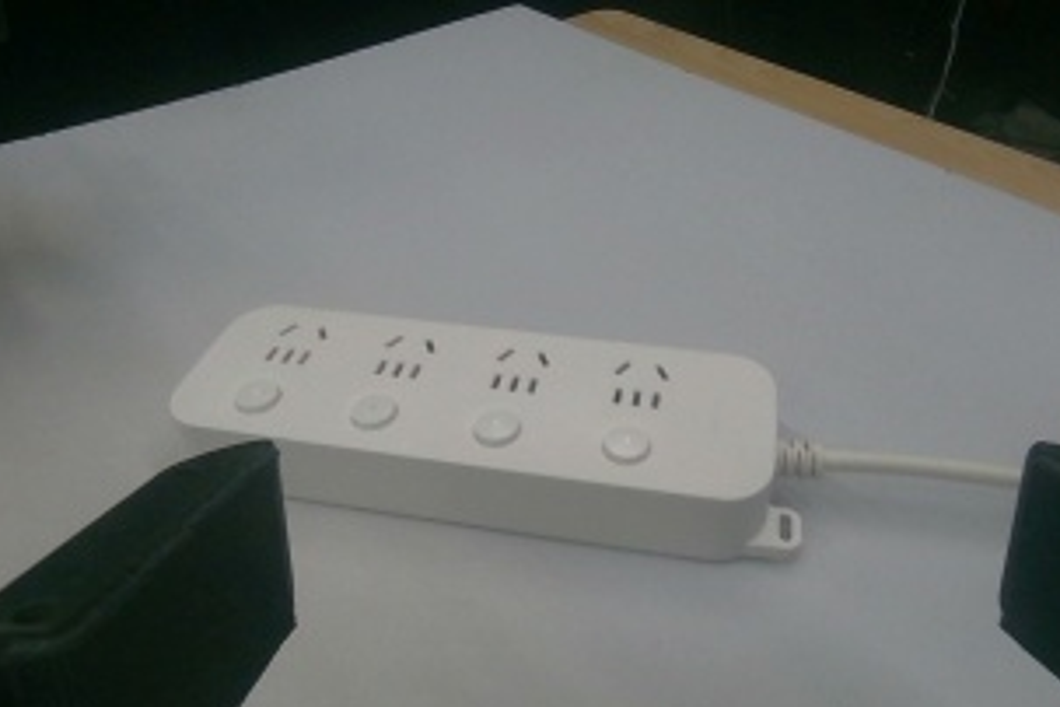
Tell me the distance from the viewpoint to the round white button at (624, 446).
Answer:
Its depth is about 23.8 centimeters.
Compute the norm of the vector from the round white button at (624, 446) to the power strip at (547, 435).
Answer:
Close to 2.5 centimeters.
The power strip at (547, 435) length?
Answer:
Best guess, 20.2 centimeters.
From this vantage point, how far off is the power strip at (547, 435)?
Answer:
Somewhere near 24.4 centimeters.
